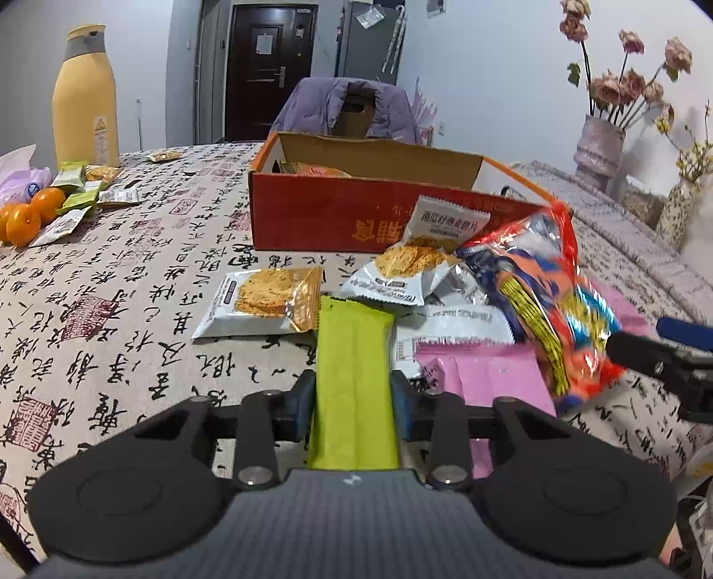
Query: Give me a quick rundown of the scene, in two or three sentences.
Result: A black gripper is reaching over a table covered in a cloth printed with Chinese characters, with snack packets scattered around an open box. Oranges and a tall yellow jug sit at the far left, and vases of flowers stand on the right. A purple jacket hangs over a chair behind the table, and there's a dark door in the background.
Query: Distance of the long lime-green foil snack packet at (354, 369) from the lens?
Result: Around 15.1 cm.
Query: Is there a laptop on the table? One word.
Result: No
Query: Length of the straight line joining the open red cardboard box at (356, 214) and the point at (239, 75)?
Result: Around 472.7 cm.
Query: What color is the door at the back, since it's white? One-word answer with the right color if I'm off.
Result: Brown
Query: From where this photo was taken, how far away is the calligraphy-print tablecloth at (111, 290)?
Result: Around 21.2 cm.
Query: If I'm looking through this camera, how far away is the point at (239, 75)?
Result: Around 361.4 cm.
